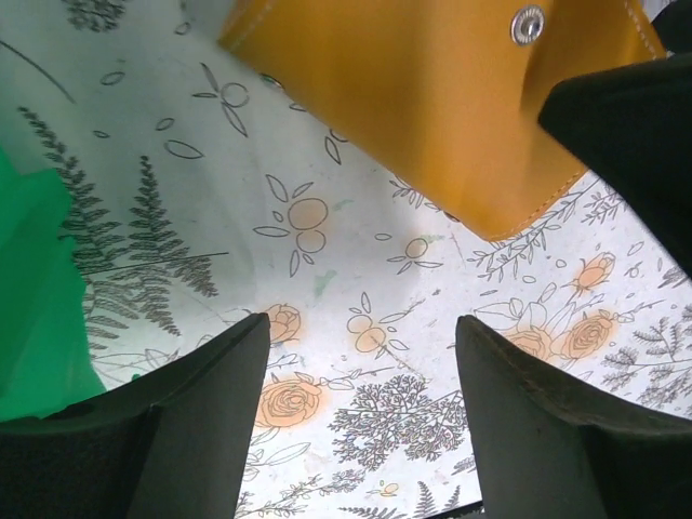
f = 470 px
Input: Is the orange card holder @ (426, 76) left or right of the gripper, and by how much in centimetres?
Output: right 1.6
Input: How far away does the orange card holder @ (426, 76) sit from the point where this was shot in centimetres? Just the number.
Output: 11.5
